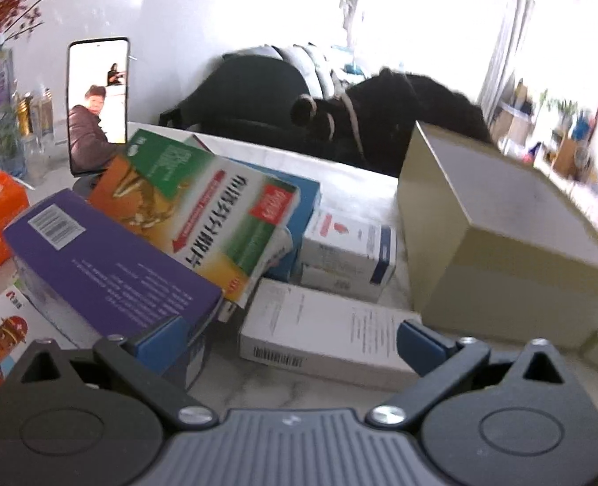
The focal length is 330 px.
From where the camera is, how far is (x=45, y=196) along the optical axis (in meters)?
0.342

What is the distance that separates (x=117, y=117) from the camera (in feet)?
1.049

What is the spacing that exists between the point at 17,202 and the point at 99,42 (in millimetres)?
195

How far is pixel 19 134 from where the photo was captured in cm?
33.4

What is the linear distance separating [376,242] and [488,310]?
0.407ft

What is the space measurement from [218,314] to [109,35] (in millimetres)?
800

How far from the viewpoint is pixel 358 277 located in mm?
291

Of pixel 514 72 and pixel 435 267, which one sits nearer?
pixel 435 267

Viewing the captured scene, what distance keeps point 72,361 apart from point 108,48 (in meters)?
0.356

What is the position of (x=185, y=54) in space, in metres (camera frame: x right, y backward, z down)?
(-0.391, -0.966, -0.659)

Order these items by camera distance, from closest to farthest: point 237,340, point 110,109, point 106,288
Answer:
point 106,288 → point 237,340 → point 110,109

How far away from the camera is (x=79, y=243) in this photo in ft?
0.543

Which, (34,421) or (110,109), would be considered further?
(110,109)

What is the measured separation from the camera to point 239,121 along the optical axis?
111.9cm

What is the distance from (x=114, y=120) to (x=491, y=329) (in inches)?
18.18

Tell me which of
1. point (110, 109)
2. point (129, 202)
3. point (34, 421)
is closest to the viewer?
point (34, 421)

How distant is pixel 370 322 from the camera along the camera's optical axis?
245 millimetres

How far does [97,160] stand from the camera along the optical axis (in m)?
0.327

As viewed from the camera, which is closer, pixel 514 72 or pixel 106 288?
pixel 106 288

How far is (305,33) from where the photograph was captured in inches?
98.14

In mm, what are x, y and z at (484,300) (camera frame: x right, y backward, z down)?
(163, -255, 50)

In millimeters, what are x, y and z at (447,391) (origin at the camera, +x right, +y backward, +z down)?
(36, -68, 36)

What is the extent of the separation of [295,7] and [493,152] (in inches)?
86.25
